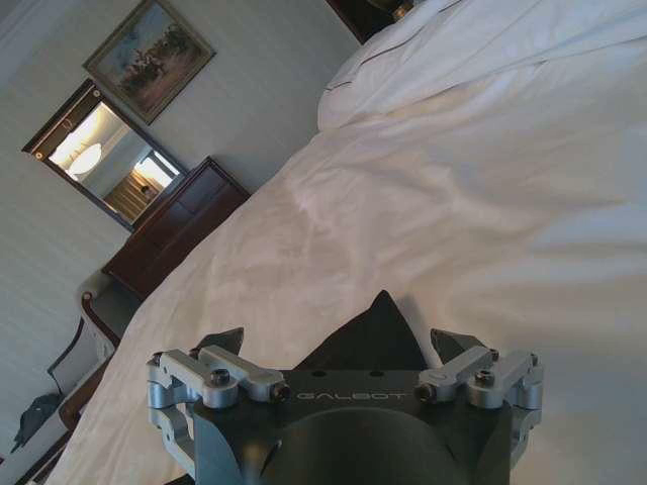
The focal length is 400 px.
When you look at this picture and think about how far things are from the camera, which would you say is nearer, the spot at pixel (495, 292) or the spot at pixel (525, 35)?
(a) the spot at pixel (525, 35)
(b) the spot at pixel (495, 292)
b
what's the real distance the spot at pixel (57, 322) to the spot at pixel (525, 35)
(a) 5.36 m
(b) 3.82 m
b
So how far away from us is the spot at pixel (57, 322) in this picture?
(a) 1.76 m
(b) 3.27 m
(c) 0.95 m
b
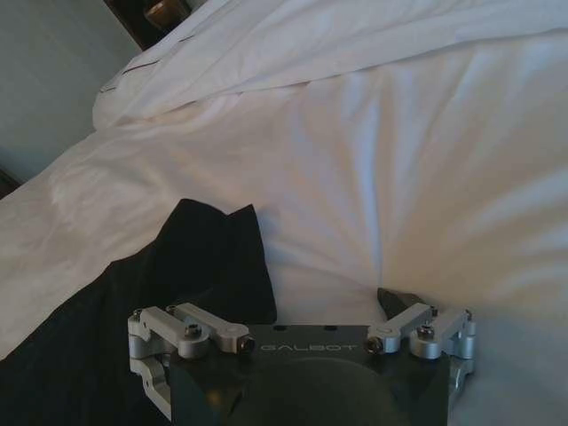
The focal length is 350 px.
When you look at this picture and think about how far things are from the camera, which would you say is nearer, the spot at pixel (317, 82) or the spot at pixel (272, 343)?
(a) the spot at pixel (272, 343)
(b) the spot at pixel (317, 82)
a
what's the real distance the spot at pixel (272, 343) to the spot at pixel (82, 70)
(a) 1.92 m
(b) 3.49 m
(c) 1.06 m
b
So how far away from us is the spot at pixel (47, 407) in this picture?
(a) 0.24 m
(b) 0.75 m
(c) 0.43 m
a
